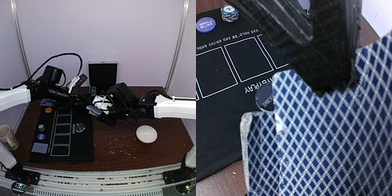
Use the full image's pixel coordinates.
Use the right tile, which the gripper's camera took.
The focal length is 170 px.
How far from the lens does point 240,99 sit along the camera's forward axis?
0.945 feet

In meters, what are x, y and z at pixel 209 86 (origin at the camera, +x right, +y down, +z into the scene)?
(-0.153, -0.021, 0.279)

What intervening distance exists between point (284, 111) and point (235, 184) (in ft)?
0.78

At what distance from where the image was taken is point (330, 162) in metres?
0.05

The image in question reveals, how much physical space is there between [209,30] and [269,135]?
14.06 inches

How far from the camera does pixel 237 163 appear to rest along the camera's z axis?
9.80 inches

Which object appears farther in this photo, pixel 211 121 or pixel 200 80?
pixel 200 80

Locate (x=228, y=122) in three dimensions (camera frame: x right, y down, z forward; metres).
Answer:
(-0.108, 0.041, 0.264)

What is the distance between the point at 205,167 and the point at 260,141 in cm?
21.8

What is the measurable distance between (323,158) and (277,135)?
0.062 feet

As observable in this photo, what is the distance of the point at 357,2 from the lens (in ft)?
0.14

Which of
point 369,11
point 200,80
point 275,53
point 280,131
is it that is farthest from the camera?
point 369,11

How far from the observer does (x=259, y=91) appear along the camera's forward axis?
0.30 m

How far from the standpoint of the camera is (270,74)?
32.6cm

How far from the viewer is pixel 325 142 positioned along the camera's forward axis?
5.1cm

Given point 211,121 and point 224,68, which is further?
point 224,68

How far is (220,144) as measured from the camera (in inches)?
9.57

